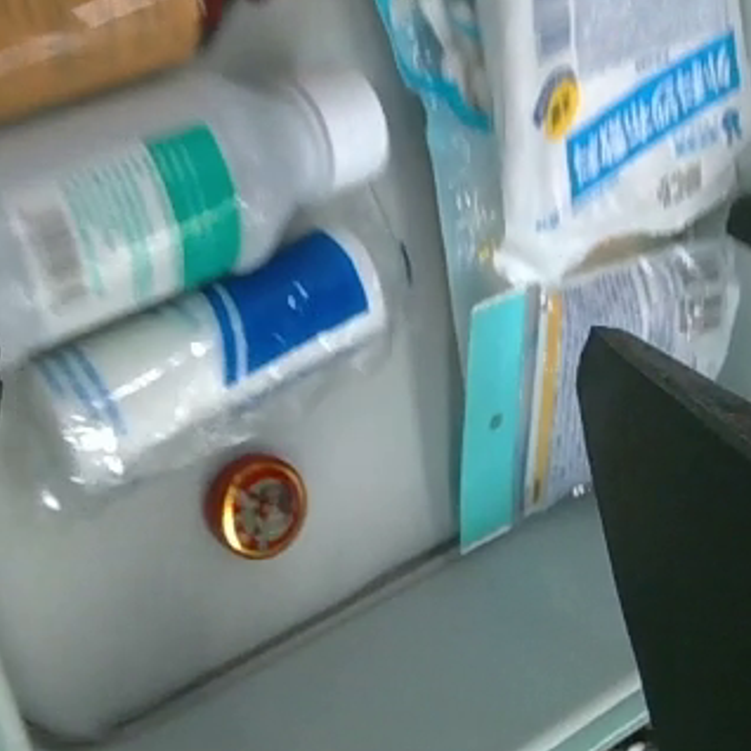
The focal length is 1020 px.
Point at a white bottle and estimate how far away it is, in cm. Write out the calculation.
Position in the image: (93, 209)
Edges: (121, 95), (198, 283)
Size in pixels = sqrt((198 - 121)^2 + (283 - 95)^2) = 203 px
True size: about 4.3 cm
Distance from the camera = focal length * true size / size in pixels = 1020 * 4.3 / 203 = 21.6 cm
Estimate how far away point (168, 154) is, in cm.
21.4
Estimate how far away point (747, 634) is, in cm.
9.6
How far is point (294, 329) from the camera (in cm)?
23.4
